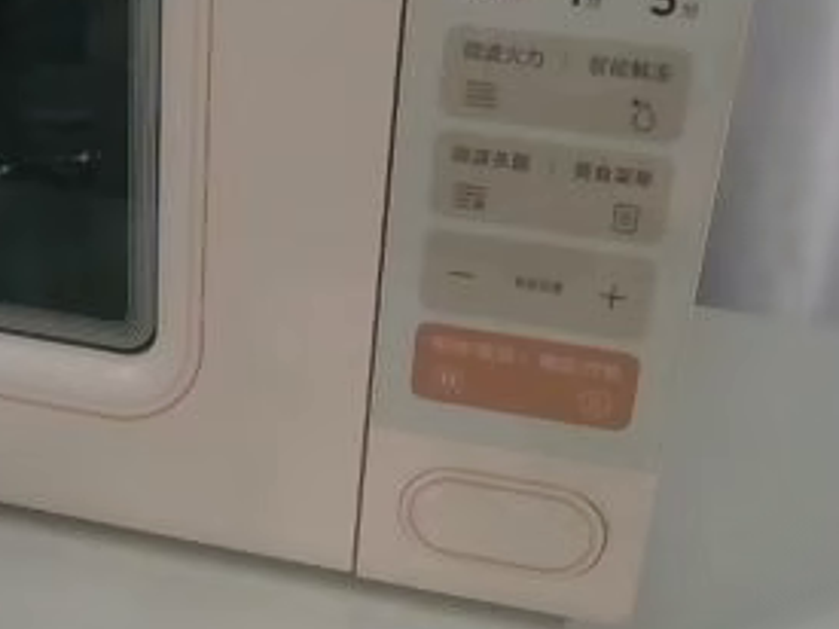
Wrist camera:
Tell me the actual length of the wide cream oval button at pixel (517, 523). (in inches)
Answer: 2.2
